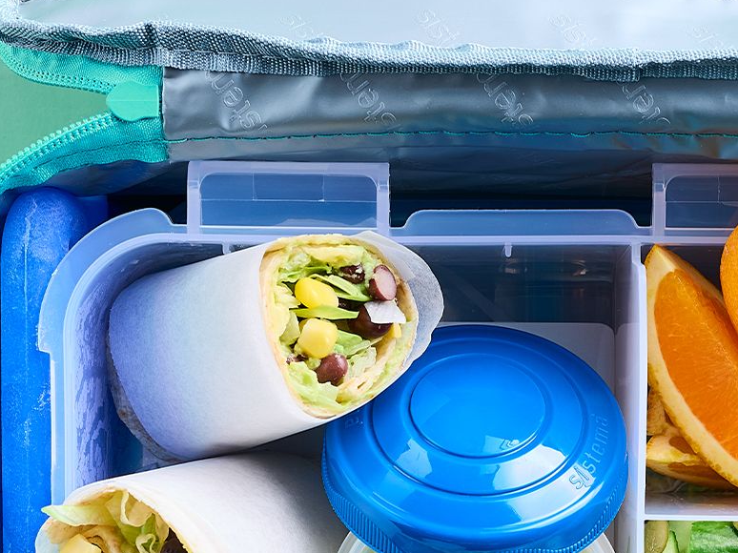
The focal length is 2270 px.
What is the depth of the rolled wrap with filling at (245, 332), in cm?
51.2
